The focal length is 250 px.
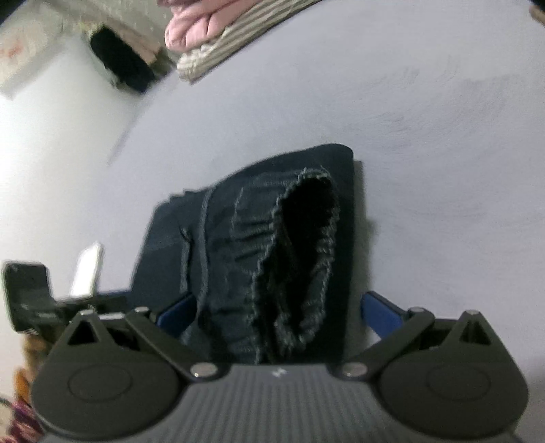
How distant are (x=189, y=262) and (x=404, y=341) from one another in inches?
7.33

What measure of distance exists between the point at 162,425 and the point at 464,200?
188mm

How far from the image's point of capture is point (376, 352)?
0.063 meters

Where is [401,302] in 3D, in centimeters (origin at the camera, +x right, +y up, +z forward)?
(7.6, -4.2, 14.1)

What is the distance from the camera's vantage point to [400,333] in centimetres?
7.1

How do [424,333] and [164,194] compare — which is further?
[164,194]

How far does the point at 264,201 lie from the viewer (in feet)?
0.466

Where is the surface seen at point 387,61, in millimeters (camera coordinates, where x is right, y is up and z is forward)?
(129, 204, 228)

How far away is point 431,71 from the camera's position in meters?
0.185

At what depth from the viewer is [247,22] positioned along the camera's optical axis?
20.49 inches

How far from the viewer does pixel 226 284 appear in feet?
0.459

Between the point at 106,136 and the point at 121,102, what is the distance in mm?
447

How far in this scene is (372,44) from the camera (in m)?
0.257

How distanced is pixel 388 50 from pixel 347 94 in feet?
0.315

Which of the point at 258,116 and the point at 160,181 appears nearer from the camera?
the point at 258,116

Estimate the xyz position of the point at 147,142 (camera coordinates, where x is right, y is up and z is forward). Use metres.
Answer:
(-0.430, 0.298, 0.716)

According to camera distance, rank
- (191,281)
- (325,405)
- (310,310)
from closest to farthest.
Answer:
1. (325,405)
2. (310,310)
3. (191,281)

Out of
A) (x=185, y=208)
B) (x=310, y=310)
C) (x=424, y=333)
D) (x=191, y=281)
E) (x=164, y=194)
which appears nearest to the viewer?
(x=424, y=333)

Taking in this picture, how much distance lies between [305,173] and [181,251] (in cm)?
14.3

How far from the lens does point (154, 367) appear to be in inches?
2.03

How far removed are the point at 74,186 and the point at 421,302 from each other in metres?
2.216

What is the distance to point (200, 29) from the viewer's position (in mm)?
549

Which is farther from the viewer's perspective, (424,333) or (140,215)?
(140,215)
